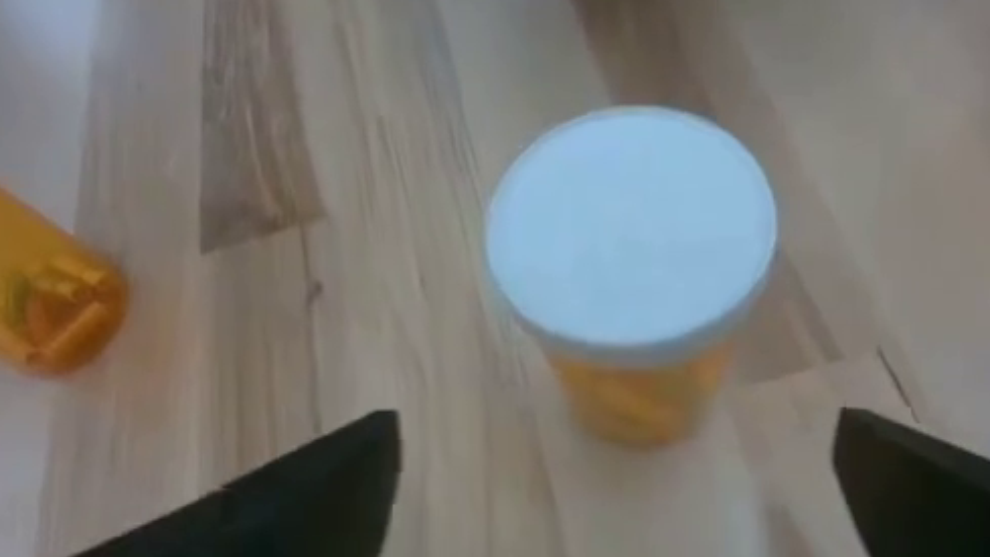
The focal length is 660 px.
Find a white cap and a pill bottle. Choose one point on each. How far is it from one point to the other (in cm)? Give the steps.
White cap: at (632, 203), depth ~ 10.6 cm
Pill bottle: at (17, 294), depth ~ 16.6 cm
Offset across the image ~ 15.0 cm
Depth offset = 16.6 - 10.6 = 6.0 cm
Total distance = sqrt(offset across the image**2 + depth offset**2) = sqrt(15.0**2 + 6.0**2) = 16.2 cm
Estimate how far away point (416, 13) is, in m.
0.23
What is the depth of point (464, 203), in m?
0.19
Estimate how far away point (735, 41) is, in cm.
20.1
